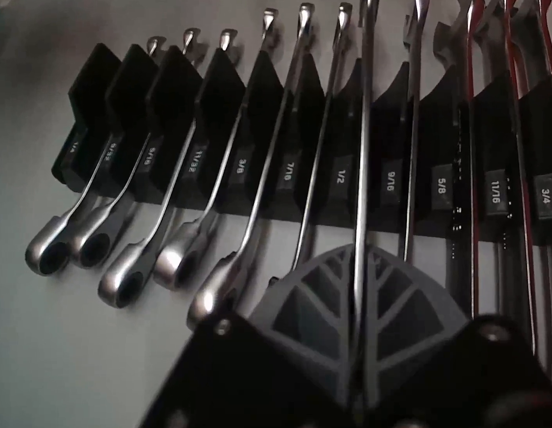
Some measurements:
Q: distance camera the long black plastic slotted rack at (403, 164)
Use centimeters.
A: 13.5 centimeters
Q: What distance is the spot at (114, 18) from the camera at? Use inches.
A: 8.9 inches
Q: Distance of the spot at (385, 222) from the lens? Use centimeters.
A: 13.9 centimeters
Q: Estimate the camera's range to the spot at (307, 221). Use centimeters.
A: 14.7 centimeters
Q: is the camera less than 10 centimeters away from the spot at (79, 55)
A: No
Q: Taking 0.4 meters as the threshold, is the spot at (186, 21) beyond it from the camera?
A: No
